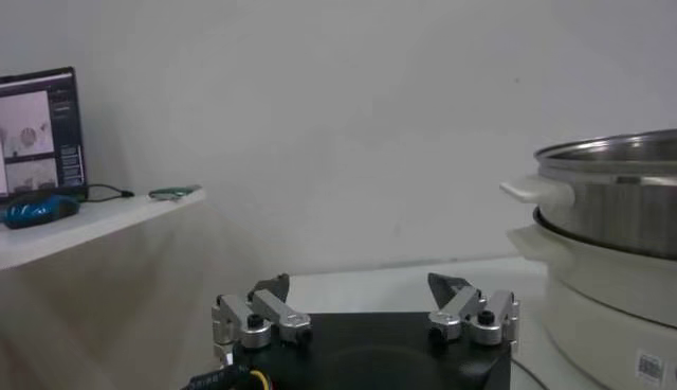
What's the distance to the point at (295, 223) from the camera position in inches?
~28.0 in
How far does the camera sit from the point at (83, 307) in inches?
~31.5 in
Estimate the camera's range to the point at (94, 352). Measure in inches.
~32.2 in
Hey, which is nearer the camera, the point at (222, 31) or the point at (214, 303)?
the point at (222, 31)
